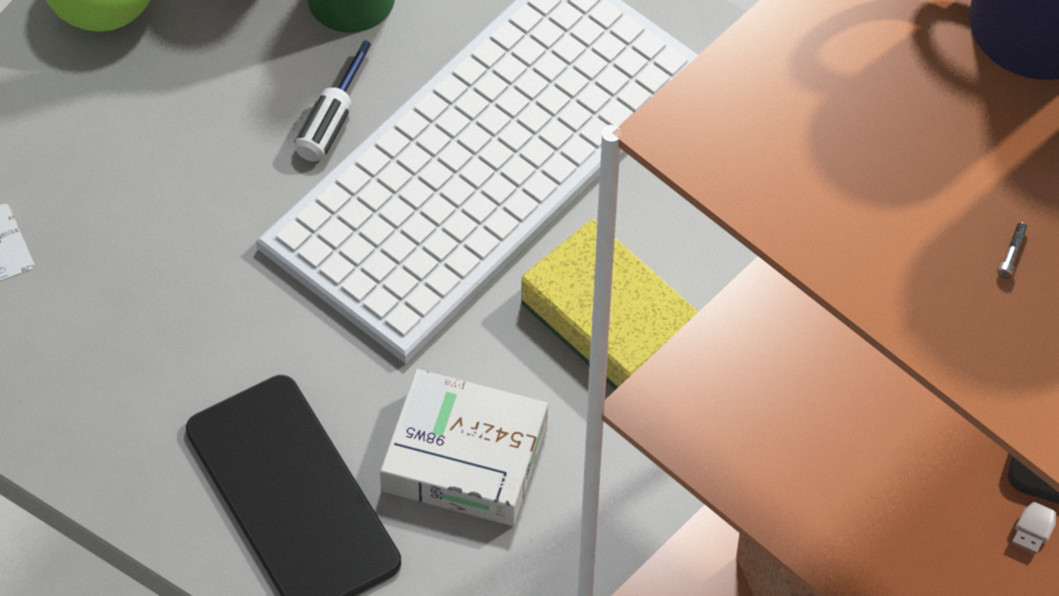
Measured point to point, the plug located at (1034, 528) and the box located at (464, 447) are 0.44m apart.
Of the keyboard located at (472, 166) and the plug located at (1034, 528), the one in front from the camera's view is the plug.
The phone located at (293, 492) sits 2.12m from the camera.
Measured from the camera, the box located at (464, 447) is 2.12m away.
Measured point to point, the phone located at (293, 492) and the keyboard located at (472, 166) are 0.26m apart.
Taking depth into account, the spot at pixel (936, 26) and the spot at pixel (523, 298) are 0.59m apart.
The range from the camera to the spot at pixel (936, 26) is 1.65m.
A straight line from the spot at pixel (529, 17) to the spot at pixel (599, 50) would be 0.05m long.
